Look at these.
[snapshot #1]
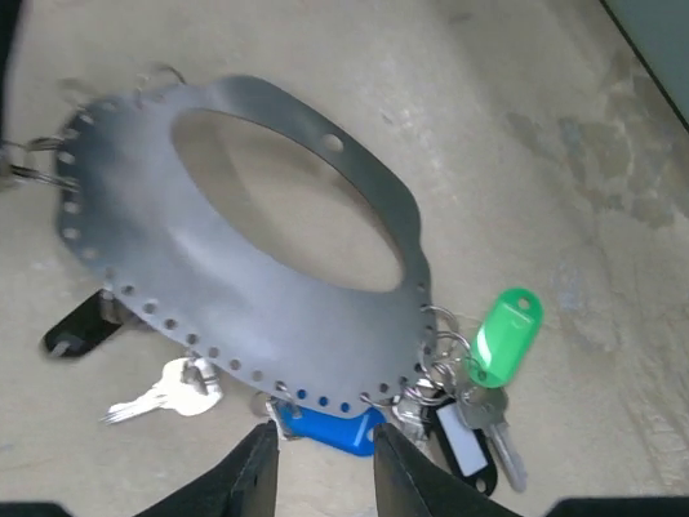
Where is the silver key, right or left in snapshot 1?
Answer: right
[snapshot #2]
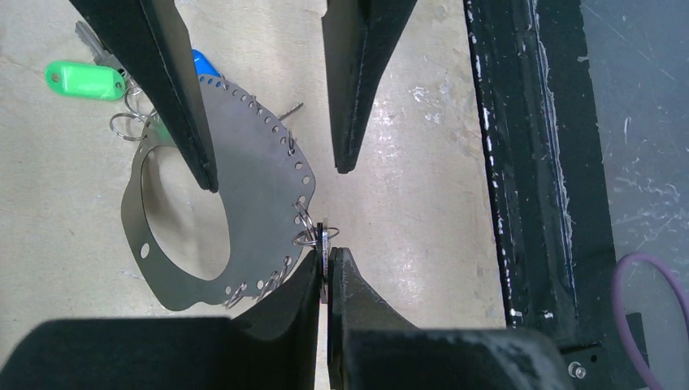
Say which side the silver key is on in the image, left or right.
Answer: left
